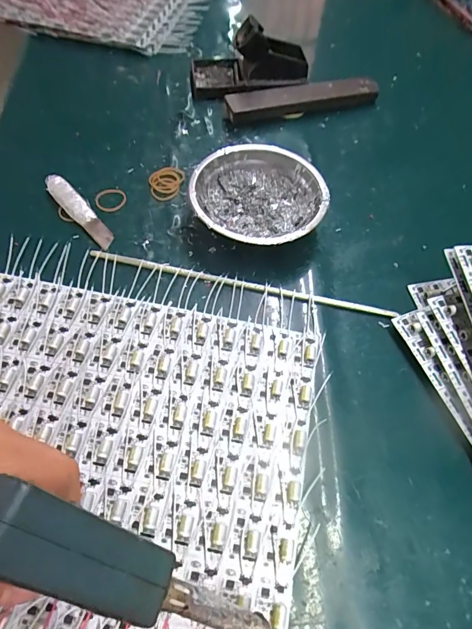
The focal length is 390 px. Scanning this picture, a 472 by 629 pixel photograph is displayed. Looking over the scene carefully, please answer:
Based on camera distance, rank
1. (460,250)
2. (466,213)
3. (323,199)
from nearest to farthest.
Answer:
(460,250) < (323,199) < (466,213)

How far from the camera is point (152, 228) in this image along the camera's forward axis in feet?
1.26

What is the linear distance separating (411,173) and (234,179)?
0.20 meters

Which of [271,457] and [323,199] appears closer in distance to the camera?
[271,457]

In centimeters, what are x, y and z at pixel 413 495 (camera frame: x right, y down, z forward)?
(12.4, 12.6, 26.9)

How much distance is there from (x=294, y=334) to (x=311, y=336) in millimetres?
15

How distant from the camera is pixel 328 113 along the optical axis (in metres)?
0.47

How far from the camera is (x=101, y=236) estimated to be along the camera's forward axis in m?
0.38

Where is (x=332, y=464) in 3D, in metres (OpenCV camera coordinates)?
(0.069, 0.108, 0.276)

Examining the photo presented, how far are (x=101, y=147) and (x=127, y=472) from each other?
36.2cm

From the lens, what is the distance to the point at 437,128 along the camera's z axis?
0.48 m

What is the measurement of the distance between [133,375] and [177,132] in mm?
303

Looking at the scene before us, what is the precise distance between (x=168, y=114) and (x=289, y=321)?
1.032 feet

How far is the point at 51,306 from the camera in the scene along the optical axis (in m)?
0.33

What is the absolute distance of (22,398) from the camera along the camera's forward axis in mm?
290

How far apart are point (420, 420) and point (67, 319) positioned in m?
0.29

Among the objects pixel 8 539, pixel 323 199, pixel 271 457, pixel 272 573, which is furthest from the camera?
pixel 323 199

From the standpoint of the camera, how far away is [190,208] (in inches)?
15.72

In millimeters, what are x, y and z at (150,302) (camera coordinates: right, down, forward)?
(-74, -10, 335)

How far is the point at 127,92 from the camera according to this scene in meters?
0.47

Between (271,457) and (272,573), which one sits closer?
(272,573)

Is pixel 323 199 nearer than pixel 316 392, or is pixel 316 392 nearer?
pixel 316 392

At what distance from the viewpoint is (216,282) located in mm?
348
